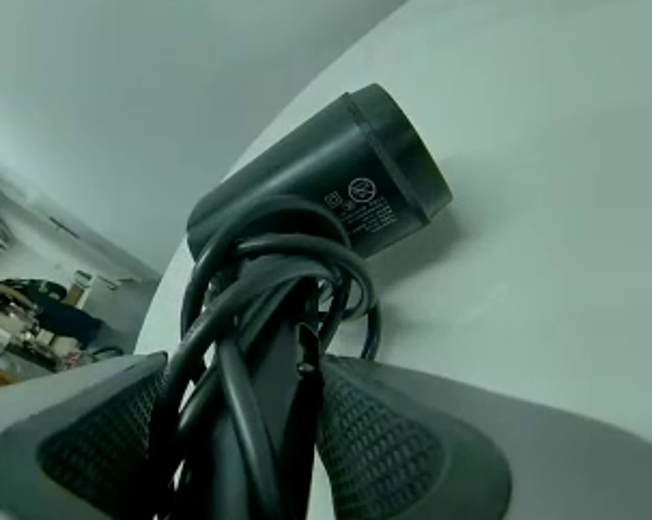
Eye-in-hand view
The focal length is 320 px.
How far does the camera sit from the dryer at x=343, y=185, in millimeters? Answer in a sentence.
The dryer at x=343, y=185 is at a depth of 129 millimeters.
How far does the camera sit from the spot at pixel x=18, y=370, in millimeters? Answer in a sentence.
The spot at pixel x=18, y=370 is at a depth of 1673 millimeters.
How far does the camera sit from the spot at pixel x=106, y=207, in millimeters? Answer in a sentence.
The spot at pixel x=106, y=207 is at a depth of 1458 millimeters.
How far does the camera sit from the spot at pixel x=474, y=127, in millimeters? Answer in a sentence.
The spot at pixel x=474, y=127 is at a depth of 212 millimeters.
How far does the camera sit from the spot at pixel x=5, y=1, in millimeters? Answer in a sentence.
The spot at pixel x=5, y=1 is at a depth of 408 millimeters.
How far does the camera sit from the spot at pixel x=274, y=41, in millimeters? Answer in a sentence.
The spot at pixel x=274, y=41 is at a depth of 491 millimeters.
